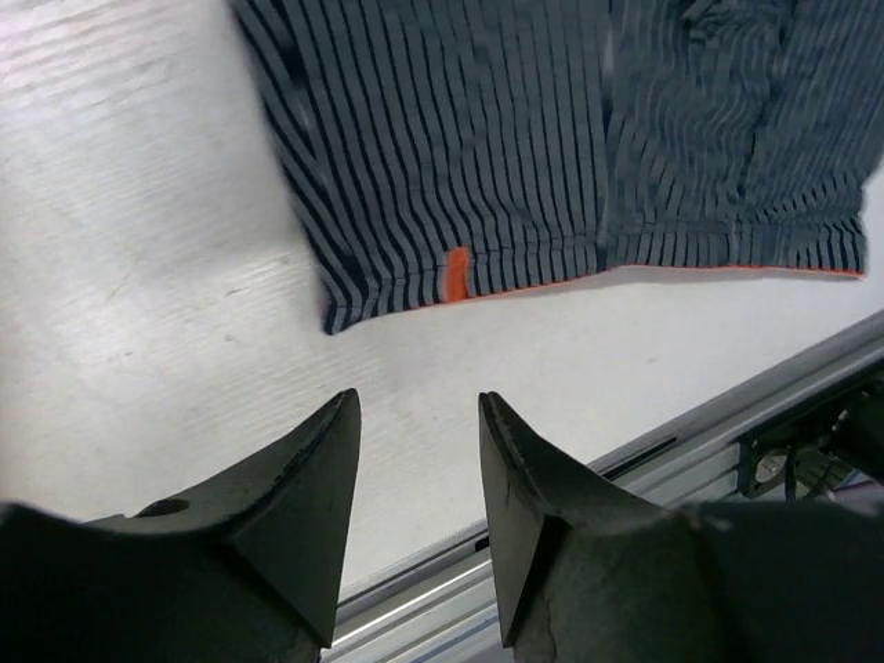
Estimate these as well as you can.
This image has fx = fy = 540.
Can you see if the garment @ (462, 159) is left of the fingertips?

No

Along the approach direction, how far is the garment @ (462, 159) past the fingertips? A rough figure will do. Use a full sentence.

Along where the gripper points, the separation between its tips and the garment @ (462, 159) is 11 cm.

